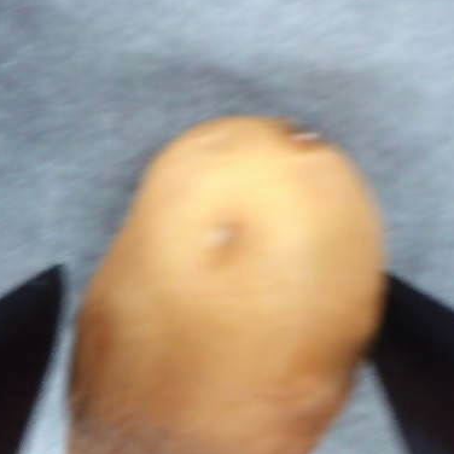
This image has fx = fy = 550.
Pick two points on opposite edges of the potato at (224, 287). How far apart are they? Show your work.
Real size ≈ 5.7 cm
Edge pixels: (87, 287), (385, 287)
Apparent size = 385 - 87 = 298 px
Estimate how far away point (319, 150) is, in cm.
9.9
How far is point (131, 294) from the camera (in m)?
0.10
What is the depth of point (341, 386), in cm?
9.5
